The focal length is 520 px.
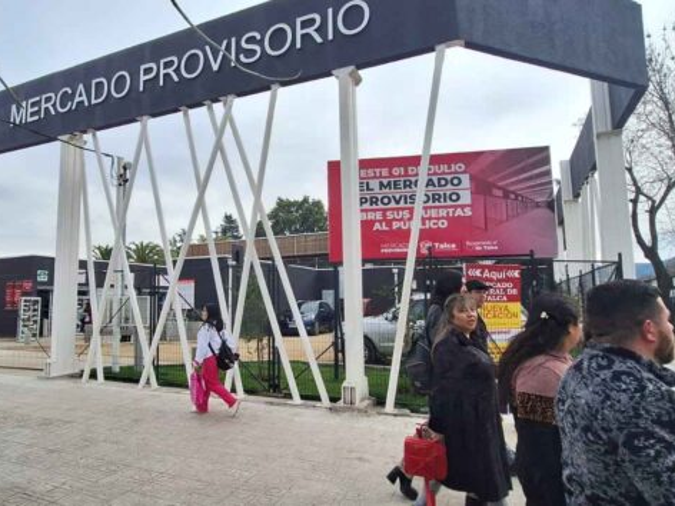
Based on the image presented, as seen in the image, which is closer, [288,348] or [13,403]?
[13,403]

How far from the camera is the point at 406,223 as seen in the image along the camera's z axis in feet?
51.3

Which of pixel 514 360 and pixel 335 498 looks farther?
pixel 335 498

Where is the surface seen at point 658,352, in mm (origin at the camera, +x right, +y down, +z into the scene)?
(1038, 324, 1819)

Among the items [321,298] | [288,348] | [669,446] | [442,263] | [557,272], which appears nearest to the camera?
[669,446]

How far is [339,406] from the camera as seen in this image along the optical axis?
704 cm

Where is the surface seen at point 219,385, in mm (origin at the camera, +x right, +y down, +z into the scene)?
(-1537, 1711, 6673)

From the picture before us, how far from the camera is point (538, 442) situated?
8.46 feet

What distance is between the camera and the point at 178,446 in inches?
210

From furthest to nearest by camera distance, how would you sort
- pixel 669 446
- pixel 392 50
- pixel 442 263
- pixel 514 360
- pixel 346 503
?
1. pixel 442 263
2. pixel 392 50
3. pixel 346 503
4. pixel 514 360
5. pixel 669 446

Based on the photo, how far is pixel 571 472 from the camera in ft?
5.79

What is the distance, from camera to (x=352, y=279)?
7120mm

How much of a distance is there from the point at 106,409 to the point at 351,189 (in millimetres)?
4556

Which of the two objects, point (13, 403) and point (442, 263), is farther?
point (442, 263)

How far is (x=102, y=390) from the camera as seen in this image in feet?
27.6

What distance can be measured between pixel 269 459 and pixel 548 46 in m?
5.97

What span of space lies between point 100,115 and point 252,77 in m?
3.39

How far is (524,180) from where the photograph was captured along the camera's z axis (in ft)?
52.4

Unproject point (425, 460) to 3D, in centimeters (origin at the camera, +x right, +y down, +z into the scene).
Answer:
(49, 118, 303)

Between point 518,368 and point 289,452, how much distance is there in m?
3.12

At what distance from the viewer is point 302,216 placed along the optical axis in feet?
164

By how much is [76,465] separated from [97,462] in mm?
190

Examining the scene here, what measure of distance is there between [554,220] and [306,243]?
1625 centimetres
